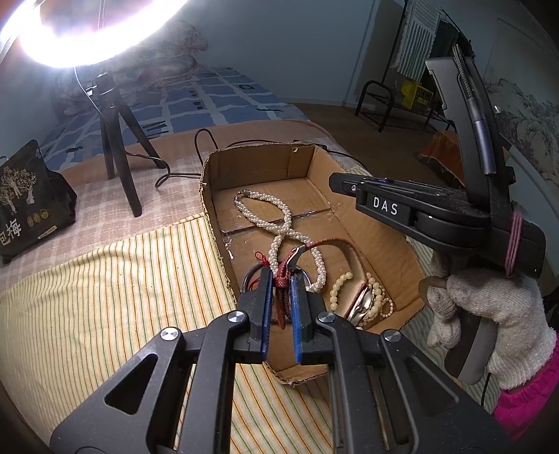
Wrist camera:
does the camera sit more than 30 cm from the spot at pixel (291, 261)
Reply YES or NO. NO
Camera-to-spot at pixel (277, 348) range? Approx. 17.0 cm
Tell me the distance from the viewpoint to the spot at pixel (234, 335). Approx. 6.9 cm
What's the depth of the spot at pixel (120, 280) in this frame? Approx. 18.6 cm
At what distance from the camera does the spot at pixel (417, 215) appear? Approx. 8.8 cm
